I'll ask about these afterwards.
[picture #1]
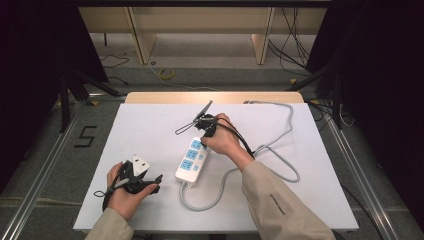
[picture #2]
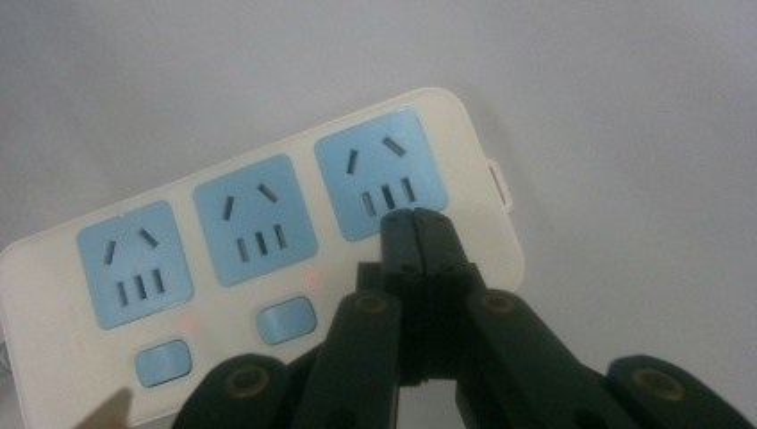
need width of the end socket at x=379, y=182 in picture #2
approximately 3.4cm
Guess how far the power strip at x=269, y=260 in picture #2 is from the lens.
approximately 12.0cm
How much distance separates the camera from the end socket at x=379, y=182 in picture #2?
approximately 12.0cm
